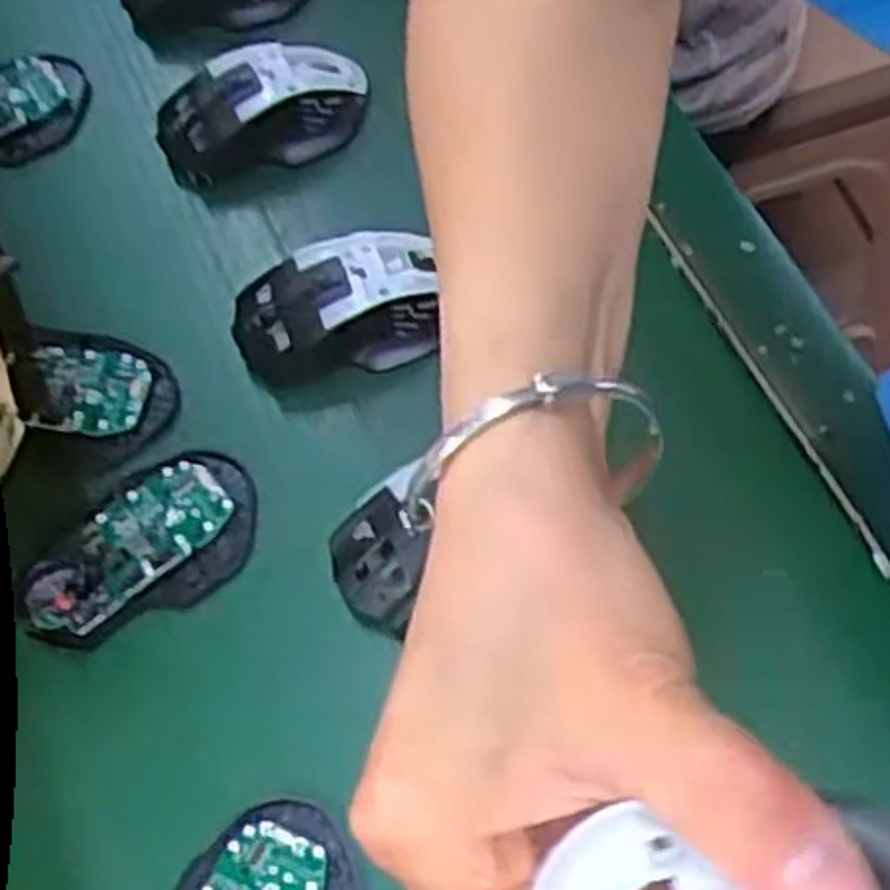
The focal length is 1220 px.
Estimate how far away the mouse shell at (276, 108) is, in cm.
67.7
